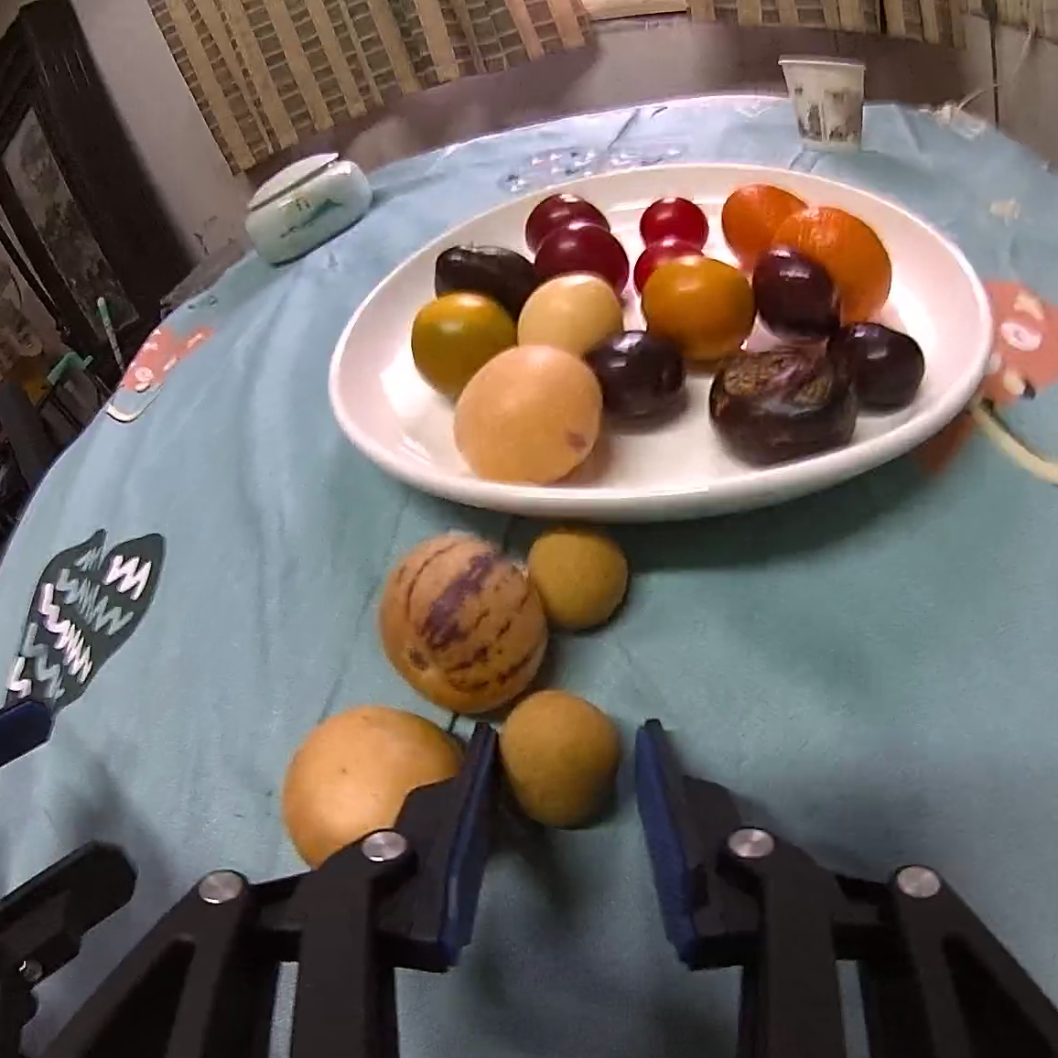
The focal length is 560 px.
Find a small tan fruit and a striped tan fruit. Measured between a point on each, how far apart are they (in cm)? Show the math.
Small tan fruit: pixel (577, 578), depth ~ 13.4 cm
Striped tan fruit: pixel (463, 636), depth ~ 11.5 cm
Offset across the image ~ 2.7 cm
Depth offset = 13.4 - 11.5 = 1.9 cm
Distance = sqrt(offset across the image**2 + depth offset**2) = sqrt(2.7**2 + 1.9**2) = 3.3 cm
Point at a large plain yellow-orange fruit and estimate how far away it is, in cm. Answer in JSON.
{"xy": [358, 782], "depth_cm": 10.7}
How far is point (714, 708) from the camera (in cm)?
12.6
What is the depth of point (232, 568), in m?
0.199
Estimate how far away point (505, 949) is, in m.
0.107
